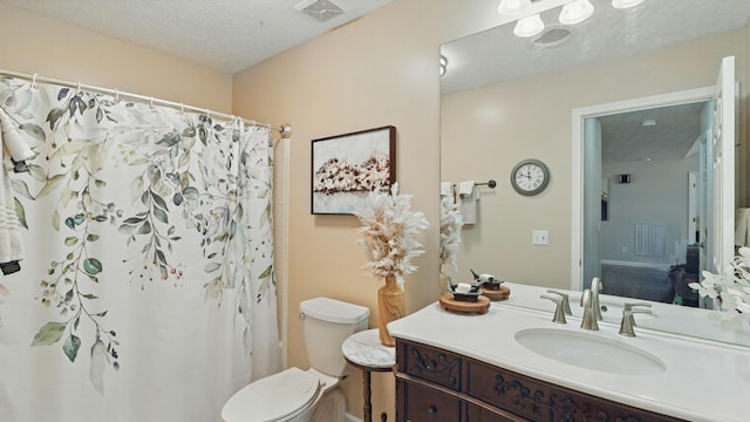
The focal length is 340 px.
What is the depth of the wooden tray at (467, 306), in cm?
134.8
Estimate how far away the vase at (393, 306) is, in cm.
149.6
